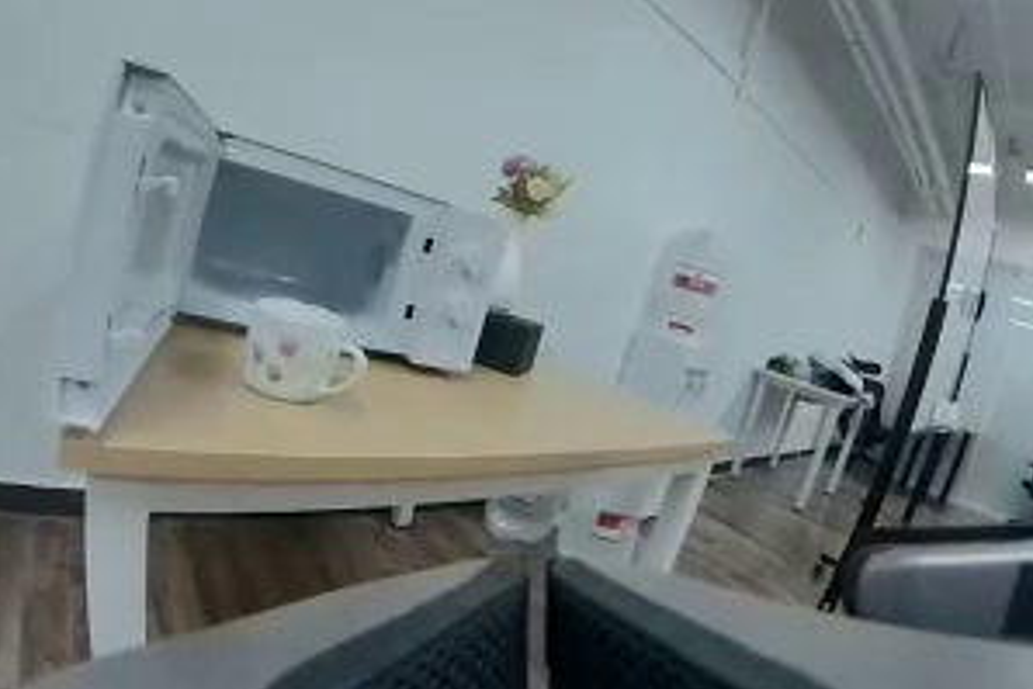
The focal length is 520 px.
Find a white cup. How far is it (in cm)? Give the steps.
Location: (296, 347)
Opposite edges: (247, 349), (362, 349)
Apparent span = 362 - 247 = 115 px
Actual span ≈ 11.7 cm
Distance = focal length × actual span / apparent span = 520 × 11.7 / 115 = 52.9 cm
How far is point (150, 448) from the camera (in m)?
0.326
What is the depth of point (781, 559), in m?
2.237
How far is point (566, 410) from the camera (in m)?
0.835
